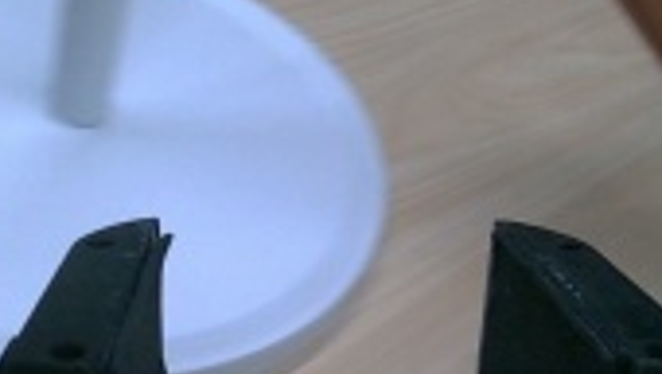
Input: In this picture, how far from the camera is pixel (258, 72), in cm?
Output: approx. 32.0cm
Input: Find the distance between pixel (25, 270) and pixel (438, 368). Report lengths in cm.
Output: approx. 12.5cm
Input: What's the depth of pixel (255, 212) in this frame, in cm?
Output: approx. 26.7cm
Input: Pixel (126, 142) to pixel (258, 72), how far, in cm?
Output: approx. 6.9cm
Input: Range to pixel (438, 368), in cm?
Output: approx. 25.7cm
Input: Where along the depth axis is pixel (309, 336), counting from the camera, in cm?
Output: approx. 24.3cm
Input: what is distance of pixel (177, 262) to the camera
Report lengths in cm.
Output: approx. 24.1cm
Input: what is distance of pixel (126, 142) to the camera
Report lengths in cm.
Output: approx. 26.9cm
